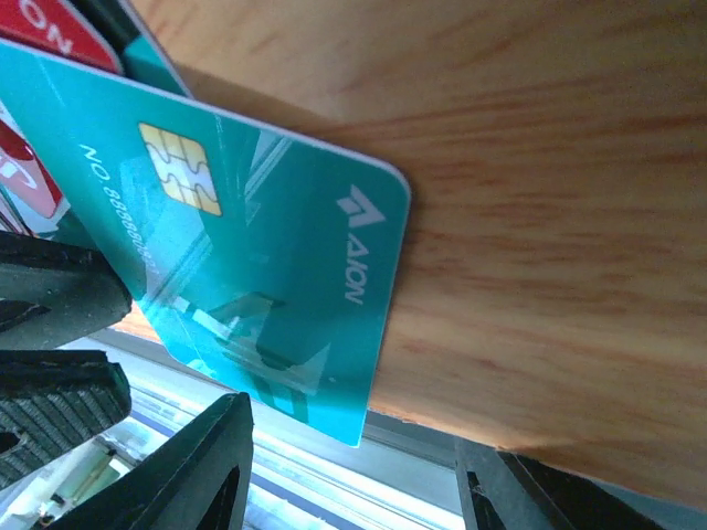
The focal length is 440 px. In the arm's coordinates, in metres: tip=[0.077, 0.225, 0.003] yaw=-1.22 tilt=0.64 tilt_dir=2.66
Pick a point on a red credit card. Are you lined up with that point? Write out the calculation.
Red credit card: pixel (50, 27)
Going straight down, the gripper lands at: (353, 415)
Offset right in the image: about -0.033 m
Offset up in the image: about 0.077 m
Image right, in the arm's axes = (cos(yaw), sin(yaw)) = (cos(-1.22), sin(-1.22)) = (0.344, -0.939)
Image up, in the arm's axes = (-sin(yaw), cos(yaw)) = (0.939, 0.344)
Move = offset right * image right + offset up * image up = -0.033 * (0.344, -0.939) + 0.077 * (0.939, 0.344) = (0.061, 0.057) m
New position = tip + move = (0.077, 0.225) + (0.061, 0.057) = (0.138, 0.282) m
Distance to move = sqrt(0.061^2 + 0.057^2) = 0.083 m
Lined up (within 0.02 m)? 0.083 >= 0.02, so no
